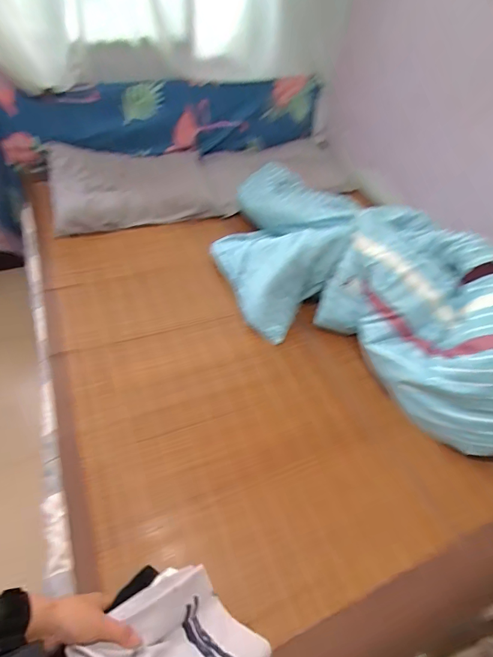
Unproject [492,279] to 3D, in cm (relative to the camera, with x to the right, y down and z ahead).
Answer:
(63.1, -12.7, 95.4)

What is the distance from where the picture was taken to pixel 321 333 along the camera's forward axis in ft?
3.982

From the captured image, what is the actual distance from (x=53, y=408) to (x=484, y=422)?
1046 millimetres

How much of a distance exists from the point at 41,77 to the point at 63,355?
113.0 centimetres

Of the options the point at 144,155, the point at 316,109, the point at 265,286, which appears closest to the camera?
the point at 265,286

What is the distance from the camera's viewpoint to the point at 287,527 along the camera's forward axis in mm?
805

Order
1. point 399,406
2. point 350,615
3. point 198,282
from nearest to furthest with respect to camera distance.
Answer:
point 350,615, point 399,406, point 198,282

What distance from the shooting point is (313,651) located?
65.6 cm

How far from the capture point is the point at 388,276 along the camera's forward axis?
1022 mm

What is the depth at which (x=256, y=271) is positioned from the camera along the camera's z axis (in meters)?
1.246

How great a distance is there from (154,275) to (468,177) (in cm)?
158.2

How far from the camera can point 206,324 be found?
119.2cm

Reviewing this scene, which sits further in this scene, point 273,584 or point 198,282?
point 198,282

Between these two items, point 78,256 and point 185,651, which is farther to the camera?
point 78,256

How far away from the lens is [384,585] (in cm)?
72.5

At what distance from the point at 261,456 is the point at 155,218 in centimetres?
110.5

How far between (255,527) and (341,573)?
0.190 metres

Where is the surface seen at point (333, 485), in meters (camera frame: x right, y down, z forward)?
(0.202, 0.364, 0.860)

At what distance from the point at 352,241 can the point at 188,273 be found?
0.591m

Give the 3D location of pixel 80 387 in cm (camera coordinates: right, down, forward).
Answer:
(-43.9, 15.7, 98.4)

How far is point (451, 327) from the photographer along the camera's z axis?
1034 mm

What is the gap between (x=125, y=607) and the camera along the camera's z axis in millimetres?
481

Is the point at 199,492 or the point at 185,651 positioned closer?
the point at 185,651
